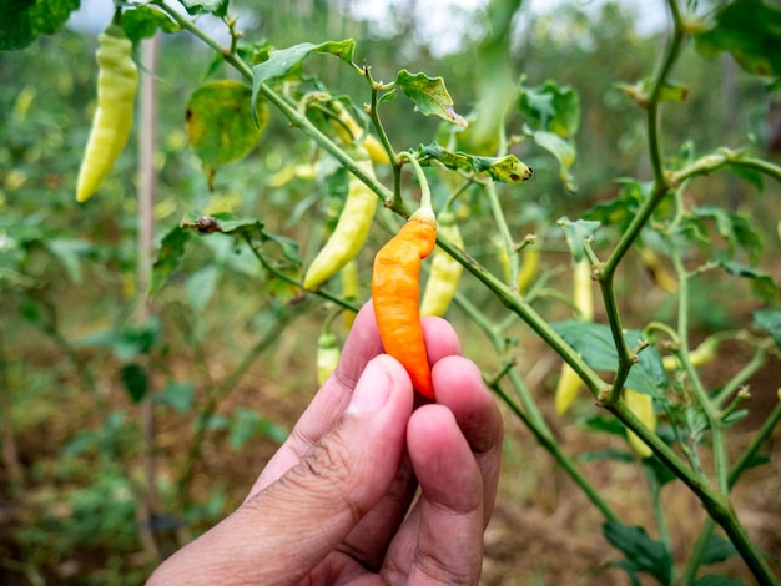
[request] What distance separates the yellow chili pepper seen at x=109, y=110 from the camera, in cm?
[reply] ~29.4 centimeters.
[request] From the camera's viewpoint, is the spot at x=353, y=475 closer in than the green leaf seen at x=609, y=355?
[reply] Yep.
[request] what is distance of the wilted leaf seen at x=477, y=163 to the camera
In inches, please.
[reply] ~9.0 inches.
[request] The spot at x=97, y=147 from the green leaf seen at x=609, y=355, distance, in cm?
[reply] ~18.6 centimeters.
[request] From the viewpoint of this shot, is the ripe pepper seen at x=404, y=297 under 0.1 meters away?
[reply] Nope.
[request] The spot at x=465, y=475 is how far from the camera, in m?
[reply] ~0.226 meters.
